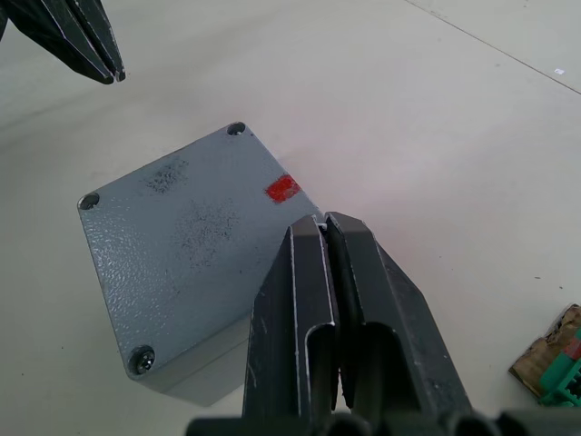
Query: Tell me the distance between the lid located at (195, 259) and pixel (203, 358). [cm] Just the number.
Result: 2.7
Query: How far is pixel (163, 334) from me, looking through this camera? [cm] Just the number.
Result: 9.0
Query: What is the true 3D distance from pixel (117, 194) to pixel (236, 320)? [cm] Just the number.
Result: 6.5
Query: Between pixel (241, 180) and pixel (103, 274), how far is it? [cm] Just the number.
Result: 5.1
